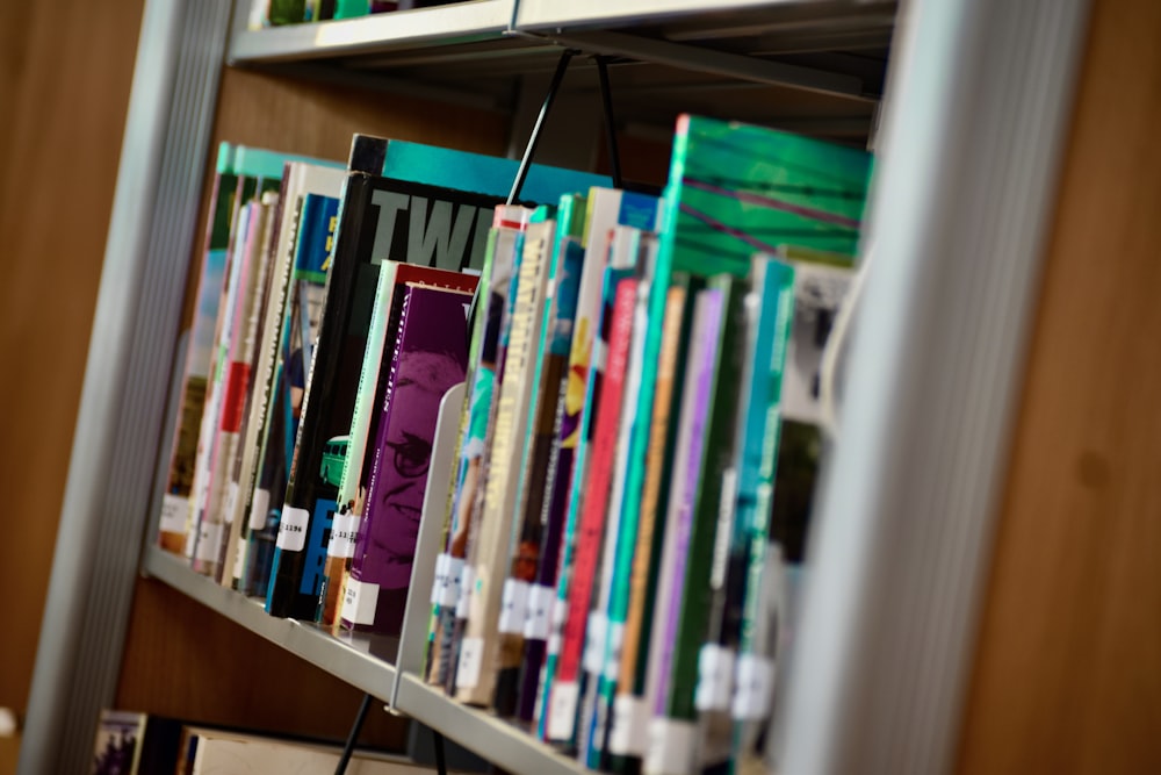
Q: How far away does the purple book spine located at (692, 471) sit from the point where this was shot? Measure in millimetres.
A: 851 millimetres
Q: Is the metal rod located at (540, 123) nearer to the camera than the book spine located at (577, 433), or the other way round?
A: the book spine
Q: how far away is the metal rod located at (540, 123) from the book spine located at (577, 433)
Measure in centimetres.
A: 23.8 centimetres
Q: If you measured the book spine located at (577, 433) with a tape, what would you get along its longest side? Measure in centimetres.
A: 23.8 centimetres
